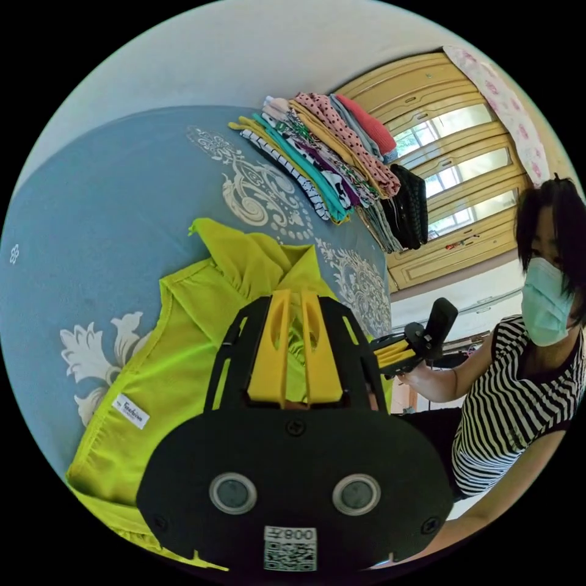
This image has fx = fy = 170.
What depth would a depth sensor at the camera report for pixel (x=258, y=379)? 0.067 m.
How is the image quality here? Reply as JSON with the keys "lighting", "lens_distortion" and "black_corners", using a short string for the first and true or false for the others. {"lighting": "bright enough to see the scene clearly", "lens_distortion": true, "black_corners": true}
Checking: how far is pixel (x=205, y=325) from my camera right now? 0.176 m.
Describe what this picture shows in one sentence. A fisheye view shows a black and yellow gripper over a lime green garment on a blue patterned bed, with a stack of folded clothes behind it and a person in a face mask and striped top to the right.
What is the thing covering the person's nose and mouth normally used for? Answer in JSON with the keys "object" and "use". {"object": "face mask", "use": "covering the nose and mouth to limit the spread of germs or keep out dust"}
